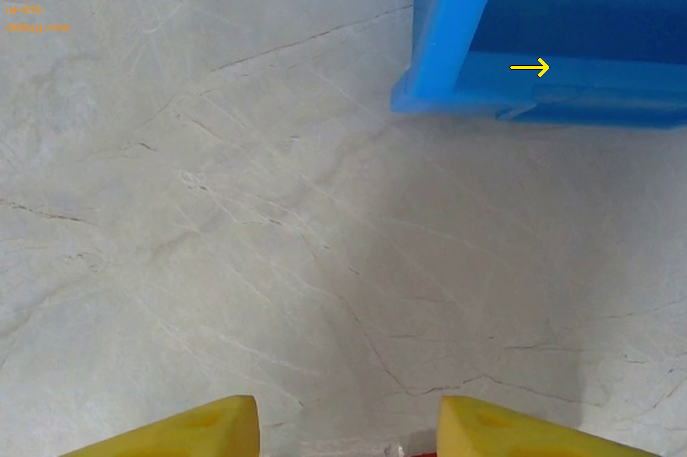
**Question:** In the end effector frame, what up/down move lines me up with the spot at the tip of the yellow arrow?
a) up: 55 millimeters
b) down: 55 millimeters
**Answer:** a

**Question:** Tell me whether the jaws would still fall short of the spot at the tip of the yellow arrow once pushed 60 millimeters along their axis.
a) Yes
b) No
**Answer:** a

